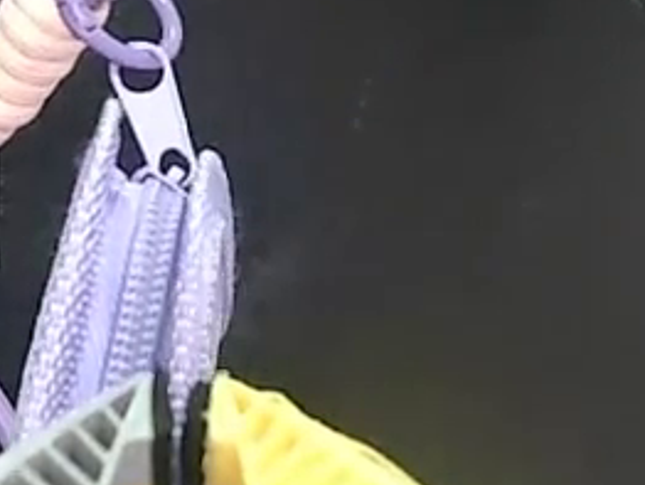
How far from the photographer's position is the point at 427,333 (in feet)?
1.009

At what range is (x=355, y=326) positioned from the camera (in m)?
0.293

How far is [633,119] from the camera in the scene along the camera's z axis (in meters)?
0.374

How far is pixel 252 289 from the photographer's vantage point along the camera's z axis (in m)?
0.274

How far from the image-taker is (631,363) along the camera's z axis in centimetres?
35.7

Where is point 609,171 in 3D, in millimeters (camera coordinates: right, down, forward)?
(91, -23, 363)

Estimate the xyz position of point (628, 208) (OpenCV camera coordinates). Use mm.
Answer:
(97, -11, 366)

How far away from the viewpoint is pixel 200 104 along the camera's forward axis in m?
0.271

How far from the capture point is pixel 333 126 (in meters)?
0.296

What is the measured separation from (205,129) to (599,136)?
0.147 meters

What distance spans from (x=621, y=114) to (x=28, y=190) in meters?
0.209

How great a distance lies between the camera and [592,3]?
36.9 centimetres

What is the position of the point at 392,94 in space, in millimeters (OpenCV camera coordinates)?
(20, -41, 310)

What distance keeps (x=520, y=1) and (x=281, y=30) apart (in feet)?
0.310

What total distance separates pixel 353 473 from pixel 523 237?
0.755 feet

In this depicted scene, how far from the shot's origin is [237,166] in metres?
0.276
